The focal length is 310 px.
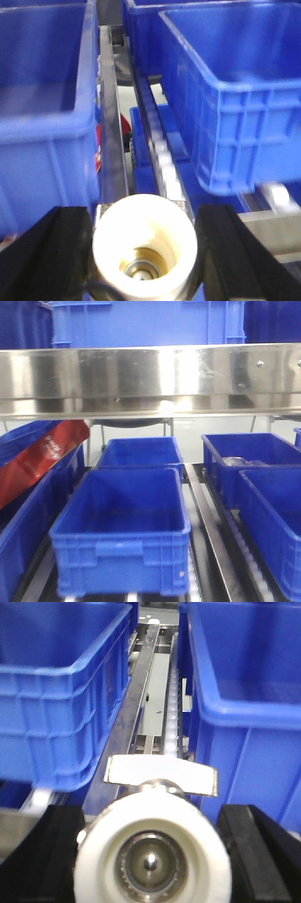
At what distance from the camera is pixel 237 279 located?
0.076m

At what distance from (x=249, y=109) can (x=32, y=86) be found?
0.523 metres

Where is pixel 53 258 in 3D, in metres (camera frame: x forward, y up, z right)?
(0.085, -0.029, -0.026)

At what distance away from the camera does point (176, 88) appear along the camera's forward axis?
0.565 metres

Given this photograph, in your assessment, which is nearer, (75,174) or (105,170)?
(75,174)

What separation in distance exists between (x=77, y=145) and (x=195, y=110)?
208mm

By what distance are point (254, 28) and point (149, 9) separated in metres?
0.253

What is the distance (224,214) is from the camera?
0.104 m

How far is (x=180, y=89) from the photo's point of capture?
21.04 inches

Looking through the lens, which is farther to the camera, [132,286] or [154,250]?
[154,250]

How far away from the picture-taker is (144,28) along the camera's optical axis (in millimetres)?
696

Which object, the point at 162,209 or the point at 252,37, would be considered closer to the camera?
the point at 162,209

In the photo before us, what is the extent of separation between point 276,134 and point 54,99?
45.1cm

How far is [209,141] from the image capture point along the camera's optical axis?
41.2 centimetres

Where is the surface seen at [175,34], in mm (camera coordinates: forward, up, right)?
(501, 189, 40)

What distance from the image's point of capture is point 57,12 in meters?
0.639

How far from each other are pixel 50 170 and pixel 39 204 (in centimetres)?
5.4

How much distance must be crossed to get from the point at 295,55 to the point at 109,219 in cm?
72.1

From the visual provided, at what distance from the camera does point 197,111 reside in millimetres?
440

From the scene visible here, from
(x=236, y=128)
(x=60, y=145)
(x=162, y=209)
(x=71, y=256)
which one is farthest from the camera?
(x=236, y=128)

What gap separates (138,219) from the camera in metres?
0.115

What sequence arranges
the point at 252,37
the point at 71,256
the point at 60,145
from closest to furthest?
the point at 71,256 < the point at 60,145 < the point at 252,37

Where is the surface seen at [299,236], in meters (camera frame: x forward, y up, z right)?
(0.446, -0.118, 0.205)
